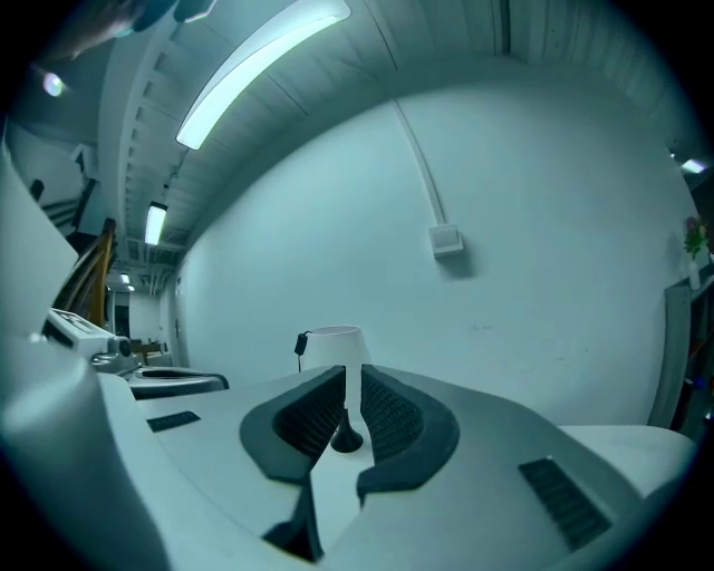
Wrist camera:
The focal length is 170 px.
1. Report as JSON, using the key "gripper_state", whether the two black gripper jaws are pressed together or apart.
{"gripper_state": "apart"}
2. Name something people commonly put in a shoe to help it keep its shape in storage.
A shoe tree
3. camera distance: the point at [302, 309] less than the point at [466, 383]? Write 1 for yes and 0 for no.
0
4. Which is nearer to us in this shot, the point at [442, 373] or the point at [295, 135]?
the point at [442, 373]
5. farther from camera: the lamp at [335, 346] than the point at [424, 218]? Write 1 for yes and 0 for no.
0
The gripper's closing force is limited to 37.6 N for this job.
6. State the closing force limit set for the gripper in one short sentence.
The gripper's closing force is limited to 37.6 N.
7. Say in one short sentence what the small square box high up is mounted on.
The small square box is mounted on the pale wall.
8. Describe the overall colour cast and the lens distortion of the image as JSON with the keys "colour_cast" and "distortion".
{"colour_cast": "blue-green", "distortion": "strong fisheye"}
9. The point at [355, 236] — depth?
617 millimetres
